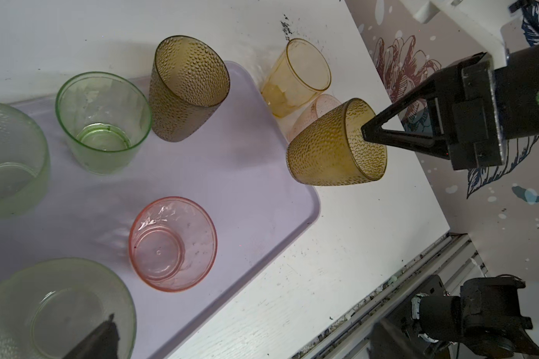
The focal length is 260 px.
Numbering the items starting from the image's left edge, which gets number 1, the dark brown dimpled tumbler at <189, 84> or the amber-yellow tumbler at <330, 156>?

The dark brown dimpled tumbler.

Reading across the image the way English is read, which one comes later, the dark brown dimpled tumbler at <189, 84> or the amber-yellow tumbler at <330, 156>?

The amber-yellow tumbler.

